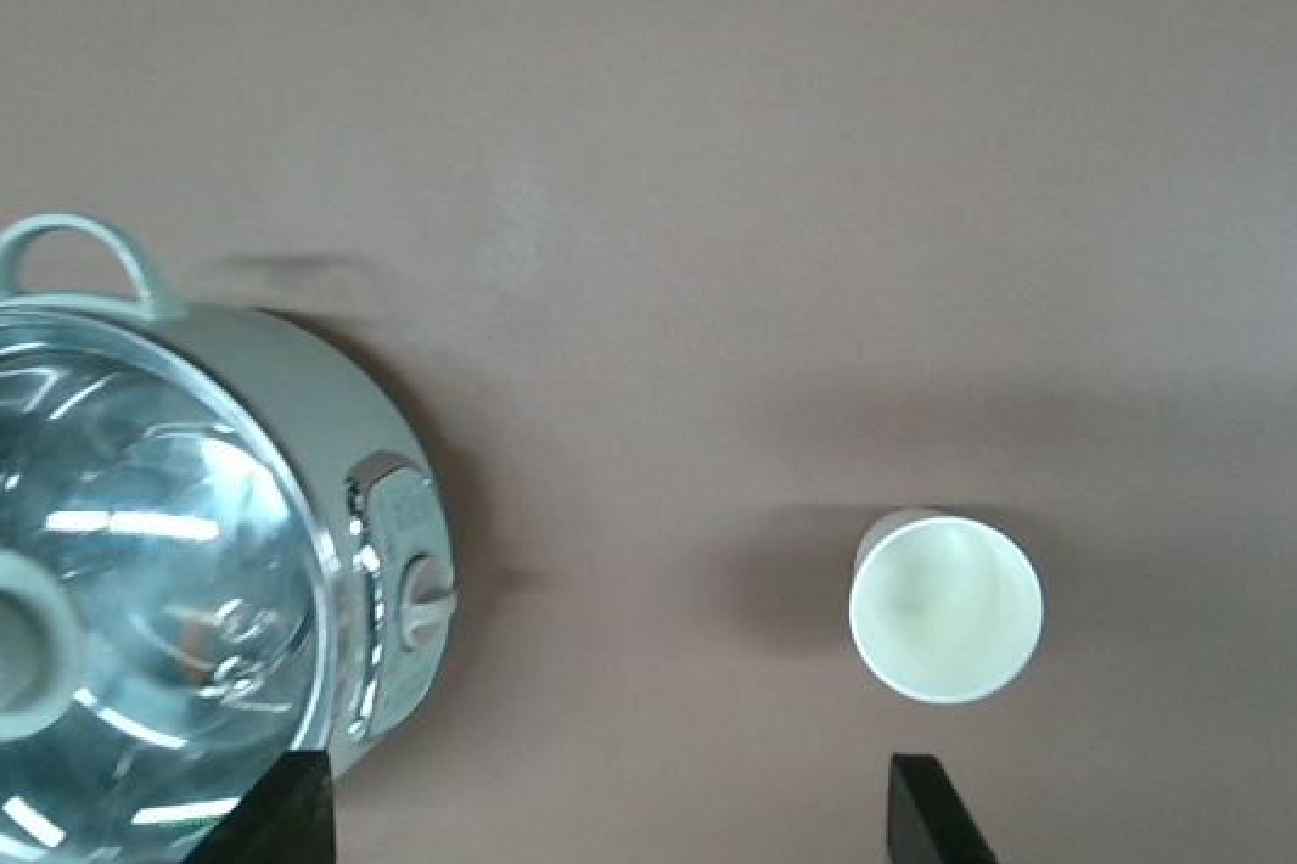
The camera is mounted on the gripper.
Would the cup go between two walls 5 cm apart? No.
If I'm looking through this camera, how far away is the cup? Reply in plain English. Looks like 39.0 cm.
